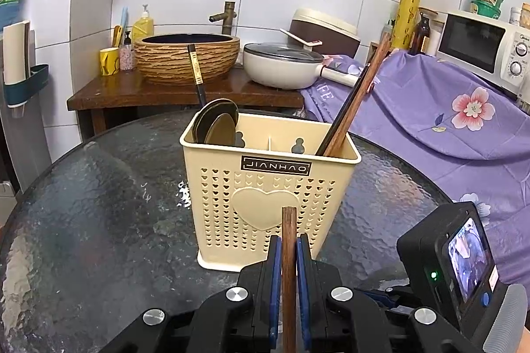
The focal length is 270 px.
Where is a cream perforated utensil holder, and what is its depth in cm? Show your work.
Position in the image: (266, 192)
Endpoints: (191, 198), (351, 174)
Apparent span = sqrt((351 - 191)^2 + (198 - 174)^2) = 162 px
Physical span: about 13.7 cm
Depth = focal length * physical span / apparent span = 270 * 13.7 / 162 = 22.8 cm
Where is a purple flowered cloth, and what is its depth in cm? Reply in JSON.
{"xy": [488, 150], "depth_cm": 63.2}
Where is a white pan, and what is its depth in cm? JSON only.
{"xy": [286, 62], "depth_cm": 78.9}
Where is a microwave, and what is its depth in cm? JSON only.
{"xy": [484, 47], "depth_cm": 72.7}
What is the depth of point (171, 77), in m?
0.750
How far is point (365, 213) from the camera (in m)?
0.407
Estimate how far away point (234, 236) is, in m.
0.256
